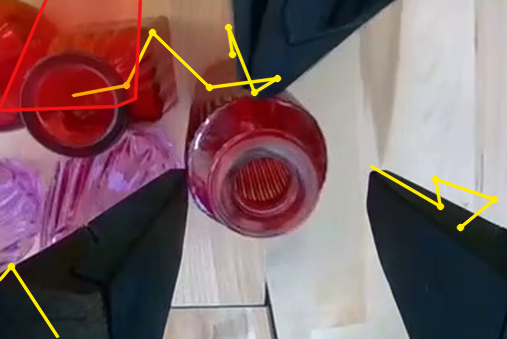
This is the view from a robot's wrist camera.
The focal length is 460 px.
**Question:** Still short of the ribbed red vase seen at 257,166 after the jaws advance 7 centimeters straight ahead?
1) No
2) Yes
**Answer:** 1

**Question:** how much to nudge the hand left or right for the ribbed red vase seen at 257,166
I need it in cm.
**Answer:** 0.5 centimeters to the left

